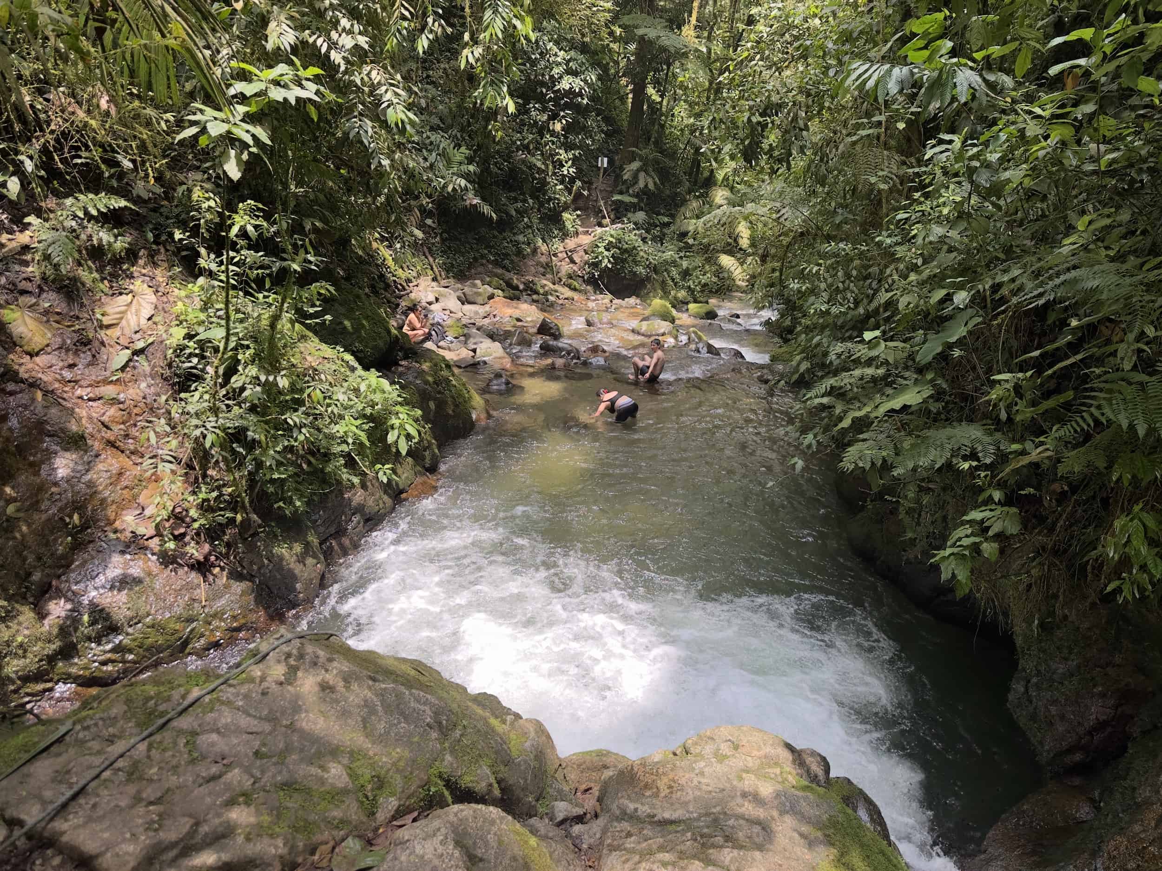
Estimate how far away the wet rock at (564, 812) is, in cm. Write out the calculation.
Endpoints: (547, 814), (586, 814)
Physical size ≈ 18.0 cm
Size in the image = 586 − 547 = 39 px
Focal length ≈ 580 px
Distance from the camera = focal length × physical size ÷ size in the image = 580 × 18.0 ÷ 39 = 267.7 cm
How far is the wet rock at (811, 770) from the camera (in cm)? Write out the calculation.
Endpoints: (804, 747), (826, 787)
Physical size ≈ 24.4 cm
Size in the image = √((826 − 804)² + (787 − 747)²) = 46 px
Distance from the camera = focal length × physical size ÷ size in the image = 580 × 24.4 ÷ 46 = 307.7 cm
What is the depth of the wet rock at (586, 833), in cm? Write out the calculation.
Endpoints: (568, 831), (602, 831)
Physical size ≈ 14.9 cm
Size in the image = 602 − 568 = 34 px
Distance from the camera = focal length × physical size ÷ size in the image = 580 × 14.9 ÷ 34 = 254.2 cm
